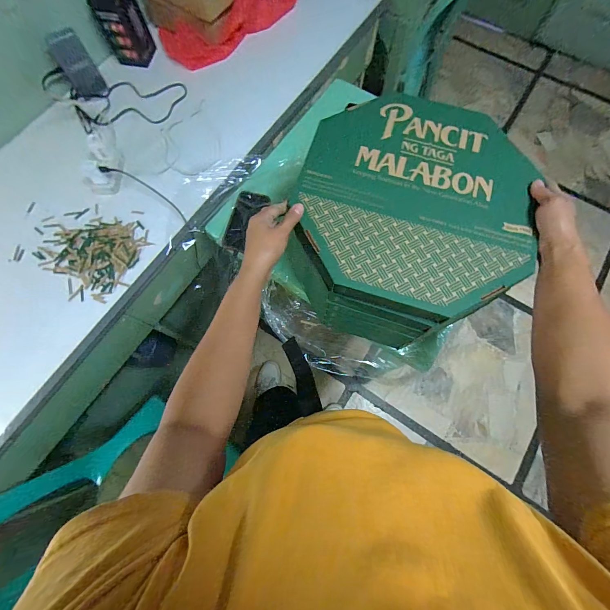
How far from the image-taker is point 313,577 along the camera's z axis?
16.1cm

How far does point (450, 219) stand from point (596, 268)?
61.54 inches

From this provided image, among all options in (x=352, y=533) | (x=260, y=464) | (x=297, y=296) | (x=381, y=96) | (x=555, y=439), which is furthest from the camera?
(x=381, y=96)

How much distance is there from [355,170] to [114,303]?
0.56 m

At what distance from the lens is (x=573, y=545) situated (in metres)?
0.19

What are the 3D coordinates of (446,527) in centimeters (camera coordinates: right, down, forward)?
(9.4, 14.9, 20.2)

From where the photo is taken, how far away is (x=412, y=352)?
24.97 inches

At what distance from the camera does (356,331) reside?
625 mm

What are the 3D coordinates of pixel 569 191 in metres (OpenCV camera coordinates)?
(1.318, -0.564, 1.505)

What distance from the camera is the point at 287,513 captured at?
0.623 ft

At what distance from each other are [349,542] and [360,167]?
0.46 metres

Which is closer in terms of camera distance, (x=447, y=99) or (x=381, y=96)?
(x=381, y=96)

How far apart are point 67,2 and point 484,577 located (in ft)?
3.97

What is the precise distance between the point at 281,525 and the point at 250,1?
119.1 centimetres

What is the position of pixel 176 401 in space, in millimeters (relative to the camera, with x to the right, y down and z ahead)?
(-143, 108, 335)

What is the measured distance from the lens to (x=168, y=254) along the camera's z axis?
0.70m

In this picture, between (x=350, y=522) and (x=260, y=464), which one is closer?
(x=350, y=522)

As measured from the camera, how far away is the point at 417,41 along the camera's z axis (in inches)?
43.73

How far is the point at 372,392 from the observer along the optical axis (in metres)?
1.29

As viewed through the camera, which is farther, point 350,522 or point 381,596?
point 350,522

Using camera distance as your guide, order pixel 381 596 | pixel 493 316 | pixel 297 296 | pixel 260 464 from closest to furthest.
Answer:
pixel 381 596 → pixel 260 464 → pixel 297 296 → pixel 493 316

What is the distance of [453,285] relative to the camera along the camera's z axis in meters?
0.41

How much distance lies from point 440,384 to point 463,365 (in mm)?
133
